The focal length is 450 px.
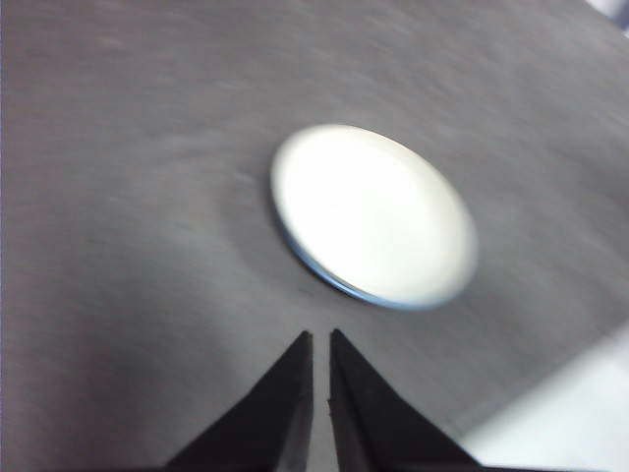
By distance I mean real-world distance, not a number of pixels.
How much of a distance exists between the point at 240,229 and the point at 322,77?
0.273 meters

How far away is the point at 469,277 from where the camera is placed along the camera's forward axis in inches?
18.20

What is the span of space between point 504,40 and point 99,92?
65.2cm

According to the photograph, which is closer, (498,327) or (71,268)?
(71,268)

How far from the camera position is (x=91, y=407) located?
1.024 feet

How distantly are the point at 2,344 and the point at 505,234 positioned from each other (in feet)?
1.588

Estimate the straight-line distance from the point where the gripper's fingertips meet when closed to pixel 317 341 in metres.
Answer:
0.265

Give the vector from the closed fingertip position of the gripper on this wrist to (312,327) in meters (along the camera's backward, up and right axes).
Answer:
(-0.264, -0.050, -0.009)

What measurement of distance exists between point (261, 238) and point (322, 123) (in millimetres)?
188

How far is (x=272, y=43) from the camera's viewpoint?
59.8 centimetres

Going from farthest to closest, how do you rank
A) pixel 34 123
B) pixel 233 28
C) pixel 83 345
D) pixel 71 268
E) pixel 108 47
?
pixel 233 28, pixel 108 47, pixel 34 123, pixel 71 268, pixel 83 345

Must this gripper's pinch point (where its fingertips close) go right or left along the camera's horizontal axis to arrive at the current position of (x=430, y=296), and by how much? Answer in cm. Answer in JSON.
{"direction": "right", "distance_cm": 10.3}

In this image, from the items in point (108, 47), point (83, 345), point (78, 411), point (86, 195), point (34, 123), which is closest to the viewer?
point (78, 411)

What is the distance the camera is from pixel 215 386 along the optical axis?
1.117ft

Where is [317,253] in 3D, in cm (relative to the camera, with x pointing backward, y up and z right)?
(-42.6, -1.6, -0.4)

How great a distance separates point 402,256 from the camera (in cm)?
44.7

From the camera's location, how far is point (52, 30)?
0.506m

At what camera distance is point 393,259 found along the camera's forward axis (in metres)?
0.443

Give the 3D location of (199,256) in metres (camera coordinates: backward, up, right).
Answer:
(-0.397, -0.018, -0.109)

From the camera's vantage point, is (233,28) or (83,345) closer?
(83,345)

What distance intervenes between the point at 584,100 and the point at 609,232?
0.282 metres

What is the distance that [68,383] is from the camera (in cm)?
31.7

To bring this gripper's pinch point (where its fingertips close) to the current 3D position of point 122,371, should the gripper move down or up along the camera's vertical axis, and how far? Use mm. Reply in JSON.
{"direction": "down", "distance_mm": 70}

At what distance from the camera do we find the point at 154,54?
52.8 centimetres

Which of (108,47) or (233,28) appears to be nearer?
(108,47)

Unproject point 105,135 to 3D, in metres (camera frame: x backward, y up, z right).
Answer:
(-0.445, 0.100, -0.214)

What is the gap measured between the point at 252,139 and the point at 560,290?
374 mm
